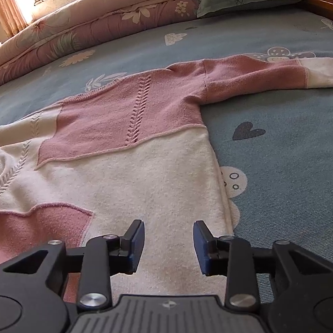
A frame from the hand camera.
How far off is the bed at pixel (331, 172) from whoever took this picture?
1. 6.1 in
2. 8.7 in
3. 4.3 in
2. 8.7 in
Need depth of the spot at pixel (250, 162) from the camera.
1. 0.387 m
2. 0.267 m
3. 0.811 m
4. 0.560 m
2. 0.267 m
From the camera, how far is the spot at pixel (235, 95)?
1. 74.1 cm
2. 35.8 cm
2. 35.8 cm
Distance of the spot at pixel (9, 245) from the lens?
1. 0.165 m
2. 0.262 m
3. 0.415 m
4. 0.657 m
2. 0.262 m
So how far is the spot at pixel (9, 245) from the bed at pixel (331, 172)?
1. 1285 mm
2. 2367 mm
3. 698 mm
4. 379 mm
4. 379 mm
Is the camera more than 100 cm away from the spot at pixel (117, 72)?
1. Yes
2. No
2. No
